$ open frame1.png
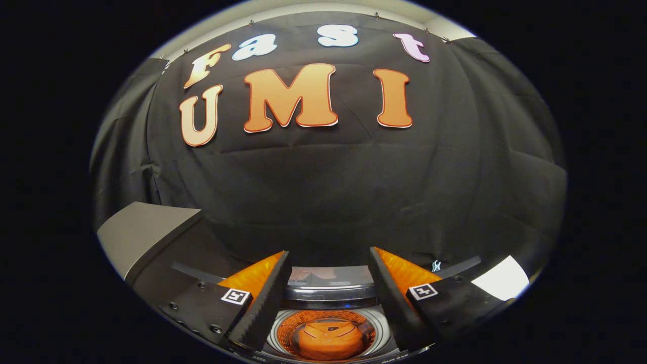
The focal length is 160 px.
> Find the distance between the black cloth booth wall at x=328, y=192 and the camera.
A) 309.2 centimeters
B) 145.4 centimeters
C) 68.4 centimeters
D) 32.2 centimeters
C
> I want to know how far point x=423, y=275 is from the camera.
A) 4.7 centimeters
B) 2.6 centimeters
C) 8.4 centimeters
C
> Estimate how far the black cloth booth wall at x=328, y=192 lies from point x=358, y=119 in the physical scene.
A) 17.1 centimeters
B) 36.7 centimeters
B
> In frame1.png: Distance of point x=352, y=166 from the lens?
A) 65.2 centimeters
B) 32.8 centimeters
A
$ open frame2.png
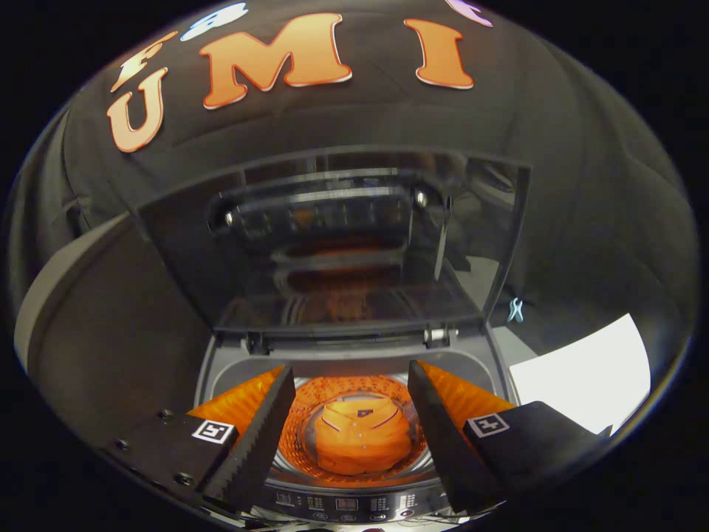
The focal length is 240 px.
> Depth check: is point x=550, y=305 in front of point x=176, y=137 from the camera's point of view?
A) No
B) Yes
A
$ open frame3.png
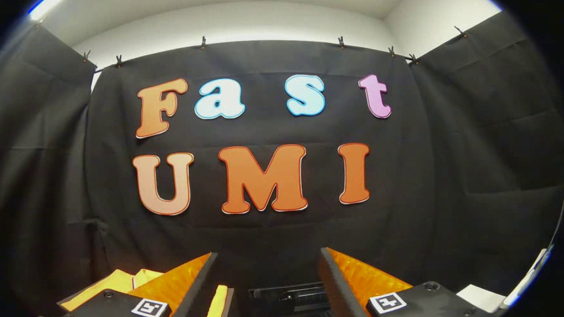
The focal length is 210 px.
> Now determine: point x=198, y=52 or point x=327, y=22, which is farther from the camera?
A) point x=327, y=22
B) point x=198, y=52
A
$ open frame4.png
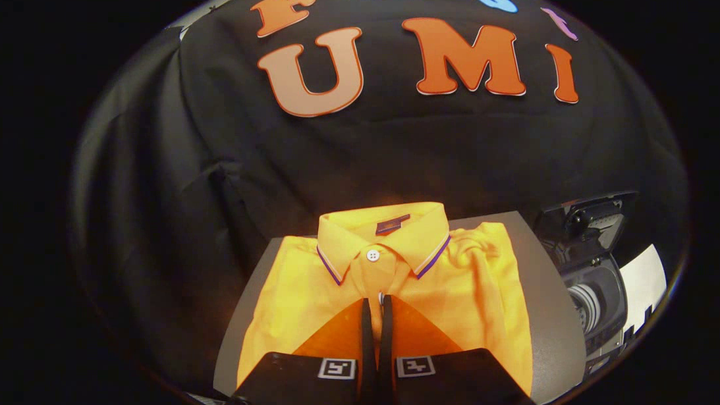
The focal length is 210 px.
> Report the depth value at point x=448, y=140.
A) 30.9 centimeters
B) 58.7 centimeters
B
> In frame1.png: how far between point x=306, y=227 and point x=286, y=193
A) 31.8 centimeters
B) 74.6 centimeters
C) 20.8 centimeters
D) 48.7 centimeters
C
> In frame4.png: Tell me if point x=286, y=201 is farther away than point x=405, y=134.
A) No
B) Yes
B
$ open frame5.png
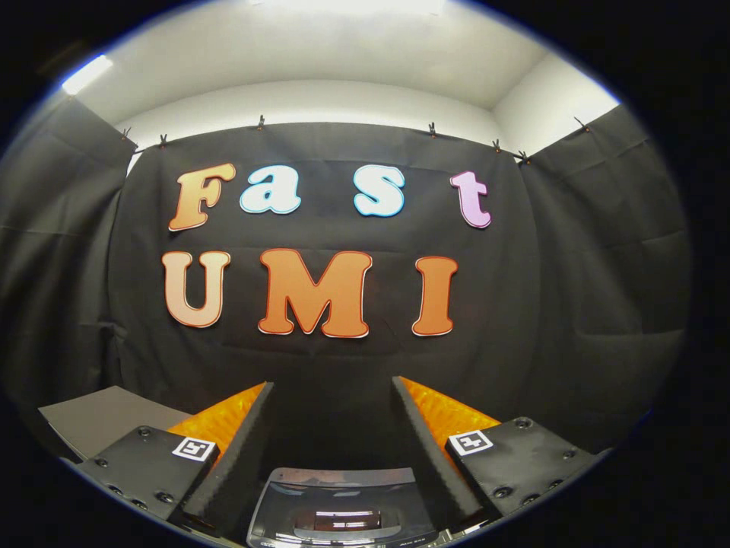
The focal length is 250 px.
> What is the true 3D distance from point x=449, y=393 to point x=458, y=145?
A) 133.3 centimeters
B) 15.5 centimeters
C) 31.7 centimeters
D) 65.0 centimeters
A
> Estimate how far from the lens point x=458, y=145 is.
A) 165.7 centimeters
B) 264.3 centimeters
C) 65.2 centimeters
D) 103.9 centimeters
D
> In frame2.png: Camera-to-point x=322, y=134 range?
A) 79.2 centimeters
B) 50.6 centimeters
B
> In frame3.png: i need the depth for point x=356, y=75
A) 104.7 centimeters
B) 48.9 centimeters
A
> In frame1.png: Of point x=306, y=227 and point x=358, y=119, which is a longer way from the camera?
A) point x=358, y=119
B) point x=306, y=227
B
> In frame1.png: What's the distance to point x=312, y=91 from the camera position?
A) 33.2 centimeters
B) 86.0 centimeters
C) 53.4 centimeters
C
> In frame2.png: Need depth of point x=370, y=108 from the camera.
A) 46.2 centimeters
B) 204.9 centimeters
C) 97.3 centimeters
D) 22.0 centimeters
A
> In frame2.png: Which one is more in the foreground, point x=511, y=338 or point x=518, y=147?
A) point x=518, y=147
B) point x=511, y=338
A
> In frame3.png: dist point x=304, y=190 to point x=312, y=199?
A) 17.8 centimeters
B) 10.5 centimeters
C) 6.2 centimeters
C
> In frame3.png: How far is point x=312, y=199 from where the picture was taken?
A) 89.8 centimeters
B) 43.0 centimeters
A
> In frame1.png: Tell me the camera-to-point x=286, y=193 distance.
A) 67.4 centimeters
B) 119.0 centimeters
A
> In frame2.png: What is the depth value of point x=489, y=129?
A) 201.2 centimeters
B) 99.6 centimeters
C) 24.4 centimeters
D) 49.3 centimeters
D
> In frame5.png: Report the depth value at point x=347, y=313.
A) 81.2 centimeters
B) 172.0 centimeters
A
